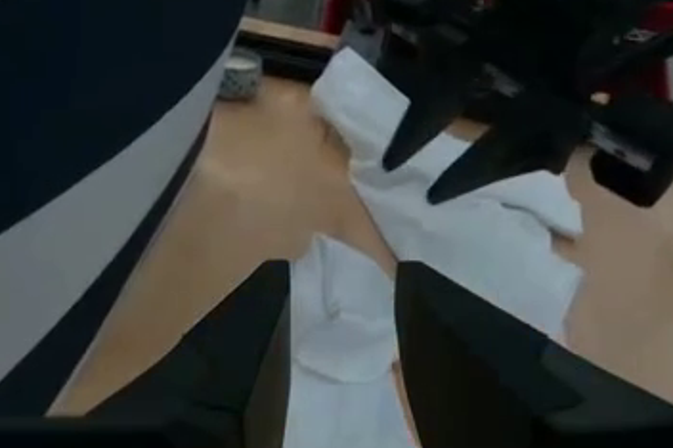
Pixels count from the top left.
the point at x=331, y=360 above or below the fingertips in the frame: below
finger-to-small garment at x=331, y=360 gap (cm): 25
